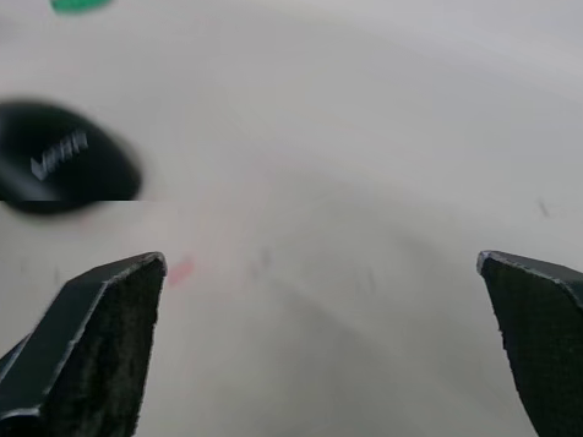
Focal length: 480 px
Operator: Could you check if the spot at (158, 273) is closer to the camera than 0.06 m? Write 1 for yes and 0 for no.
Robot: 0
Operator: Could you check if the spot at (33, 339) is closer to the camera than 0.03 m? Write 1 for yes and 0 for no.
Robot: 0
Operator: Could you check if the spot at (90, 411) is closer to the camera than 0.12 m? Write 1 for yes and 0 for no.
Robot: 1
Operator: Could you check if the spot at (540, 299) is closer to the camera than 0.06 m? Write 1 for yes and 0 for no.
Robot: 0
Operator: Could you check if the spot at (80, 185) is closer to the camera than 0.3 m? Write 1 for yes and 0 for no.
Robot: 1
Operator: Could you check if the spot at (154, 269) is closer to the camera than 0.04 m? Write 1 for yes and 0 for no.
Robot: 0
